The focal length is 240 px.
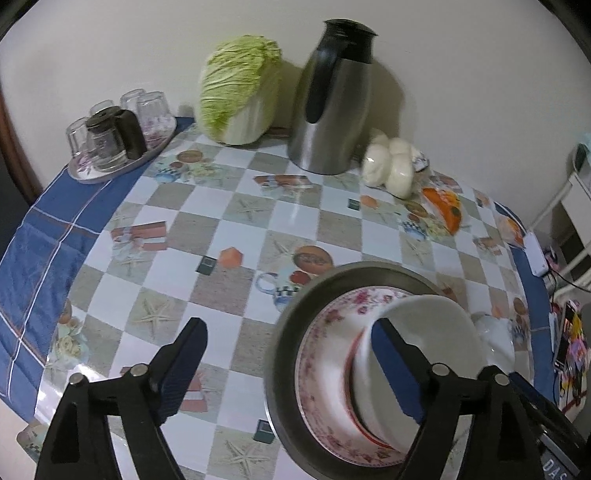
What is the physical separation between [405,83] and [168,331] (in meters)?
0.57

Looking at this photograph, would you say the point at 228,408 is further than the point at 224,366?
No

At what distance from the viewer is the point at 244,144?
423 millimetres

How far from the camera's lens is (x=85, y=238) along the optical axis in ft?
0.86

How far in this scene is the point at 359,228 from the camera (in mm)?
350

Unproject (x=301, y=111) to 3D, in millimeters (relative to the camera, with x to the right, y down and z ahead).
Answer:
(11, -211, 353)

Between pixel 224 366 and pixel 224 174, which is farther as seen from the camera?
pixel 224 174

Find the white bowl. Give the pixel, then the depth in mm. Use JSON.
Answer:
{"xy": [426, 340], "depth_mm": 161}

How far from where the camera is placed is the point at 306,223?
340 mm

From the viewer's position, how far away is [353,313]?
0.759ft

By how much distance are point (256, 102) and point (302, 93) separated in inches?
2.99

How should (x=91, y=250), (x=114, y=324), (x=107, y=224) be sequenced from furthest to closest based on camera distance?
1. (x=107, y=224)
2. (x=91, y=250)
3. (x=114, y=324)

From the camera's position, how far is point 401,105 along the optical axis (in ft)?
1.37

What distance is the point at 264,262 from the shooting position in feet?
0.96

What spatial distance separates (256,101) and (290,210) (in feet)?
0.63

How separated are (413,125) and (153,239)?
544 mm

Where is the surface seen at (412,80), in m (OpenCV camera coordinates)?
(0.238, -0.326, 0.366)

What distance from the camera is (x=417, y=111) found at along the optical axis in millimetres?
418
